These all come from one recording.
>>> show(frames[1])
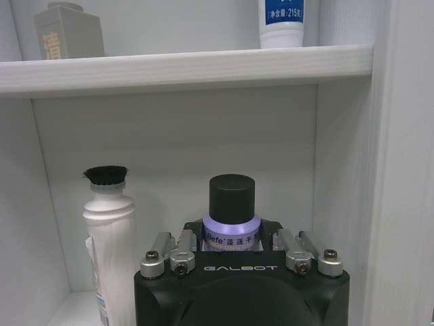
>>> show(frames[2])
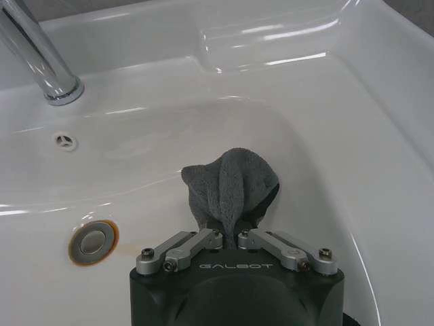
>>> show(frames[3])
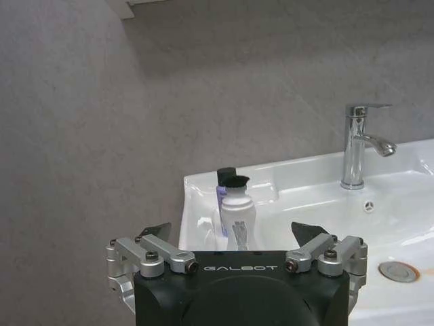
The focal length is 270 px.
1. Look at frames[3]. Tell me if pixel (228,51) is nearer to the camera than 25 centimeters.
No
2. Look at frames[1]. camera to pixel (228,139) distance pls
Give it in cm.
Approx. 26.2 centimeters
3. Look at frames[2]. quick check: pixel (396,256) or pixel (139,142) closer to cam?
Pixel (396,256)
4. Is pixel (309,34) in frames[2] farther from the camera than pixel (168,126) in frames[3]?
No
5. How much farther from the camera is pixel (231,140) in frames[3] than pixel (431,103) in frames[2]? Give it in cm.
43.1 centimeters
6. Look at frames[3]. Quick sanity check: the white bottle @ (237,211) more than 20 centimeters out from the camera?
Yes
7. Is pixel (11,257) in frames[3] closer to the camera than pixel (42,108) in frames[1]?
No
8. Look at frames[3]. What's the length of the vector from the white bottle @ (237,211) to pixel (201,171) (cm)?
Approx. 35.3 centimeters
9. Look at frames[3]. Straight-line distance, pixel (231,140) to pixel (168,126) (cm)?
Approx. 15.3 centimeters
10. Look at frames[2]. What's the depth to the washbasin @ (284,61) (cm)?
Approx. 32.6 centimeters
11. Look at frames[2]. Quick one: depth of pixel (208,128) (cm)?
Approx. 32.2 centimeters
